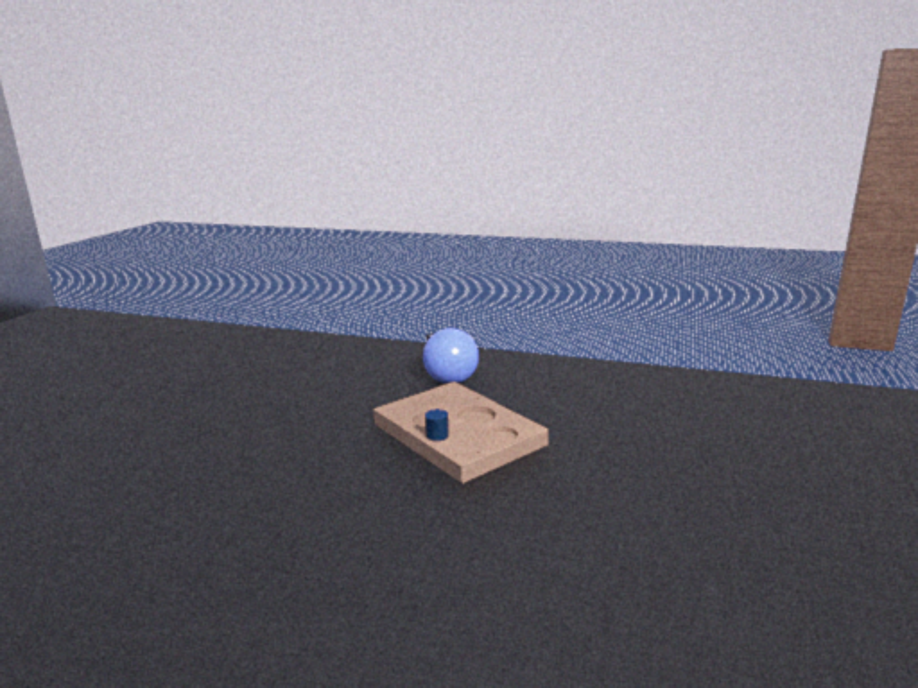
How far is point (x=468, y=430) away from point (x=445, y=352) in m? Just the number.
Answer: 0.14
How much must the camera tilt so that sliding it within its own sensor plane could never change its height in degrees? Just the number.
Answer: 69
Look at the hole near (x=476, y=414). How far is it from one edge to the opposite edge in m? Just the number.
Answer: 0.04
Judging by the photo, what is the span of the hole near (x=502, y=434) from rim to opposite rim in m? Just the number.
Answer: 0.03
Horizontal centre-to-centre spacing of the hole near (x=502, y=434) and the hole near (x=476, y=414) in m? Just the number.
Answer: 0.05
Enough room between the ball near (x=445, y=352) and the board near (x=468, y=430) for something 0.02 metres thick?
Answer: No
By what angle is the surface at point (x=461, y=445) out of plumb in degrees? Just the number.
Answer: 90
